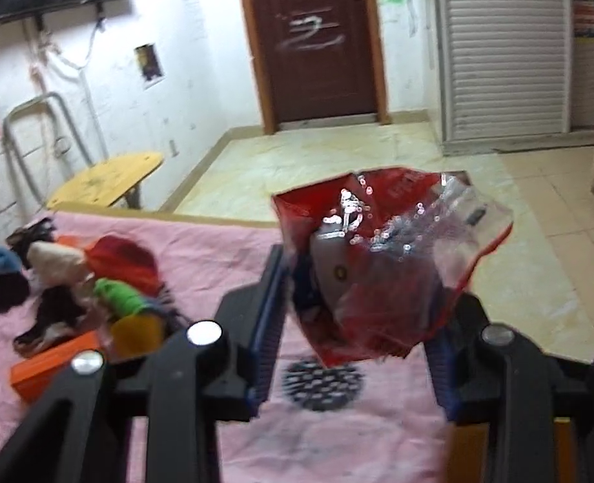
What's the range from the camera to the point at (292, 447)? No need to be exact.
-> 0.2 metres
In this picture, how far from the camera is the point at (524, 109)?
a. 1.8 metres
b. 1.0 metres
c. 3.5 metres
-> a
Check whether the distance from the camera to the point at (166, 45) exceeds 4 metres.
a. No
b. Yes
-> a
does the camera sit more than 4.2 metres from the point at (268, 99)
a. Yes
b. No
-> b
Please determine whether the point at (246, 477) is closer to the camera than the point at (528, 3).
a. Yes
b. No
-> a
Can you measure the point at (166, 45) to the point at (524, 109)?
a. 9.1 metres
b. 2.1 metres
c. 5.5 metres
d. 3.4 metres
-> b
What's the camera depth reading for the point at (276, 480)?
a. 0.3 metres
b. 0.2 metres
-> b
